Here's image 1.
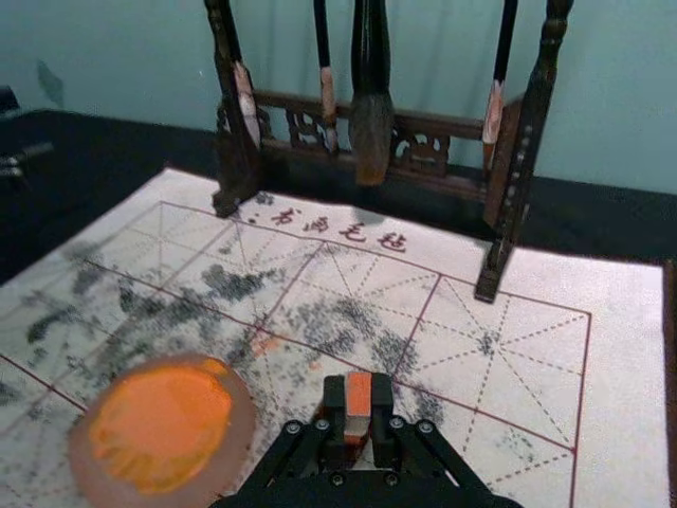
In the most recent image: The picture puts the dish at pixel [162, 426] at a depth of 22.6 cm.
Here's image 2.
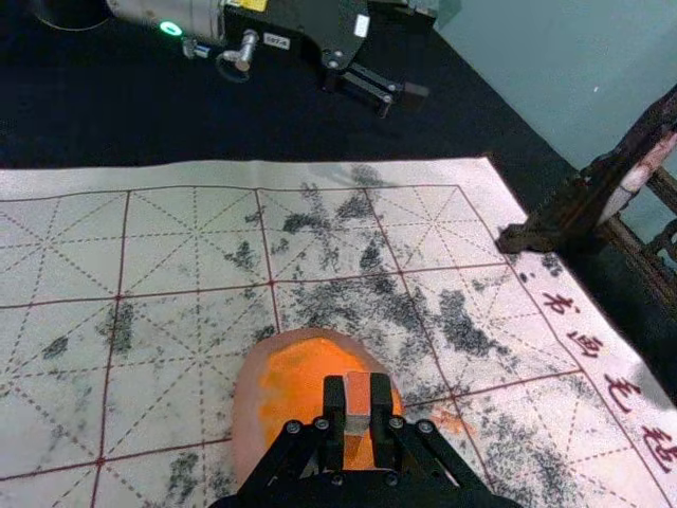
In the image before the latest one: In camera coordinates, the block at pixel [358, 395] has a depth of 15.5 cm.
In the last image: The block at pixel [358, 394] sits 15.6 cm from the camera.
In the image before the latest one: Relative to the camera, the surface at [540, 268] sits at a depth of 30.5 cm.
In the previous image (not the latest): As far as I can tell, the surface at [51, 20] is 57.3 cm from the camera.
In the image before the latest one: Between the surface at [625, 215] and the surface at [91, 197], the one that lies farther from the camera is the surface at [91, 197].
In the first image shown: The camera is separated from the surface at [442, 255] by 32.6 cm.
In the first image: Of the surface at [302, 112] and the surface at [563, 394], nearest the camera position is the surface at [563, 394].
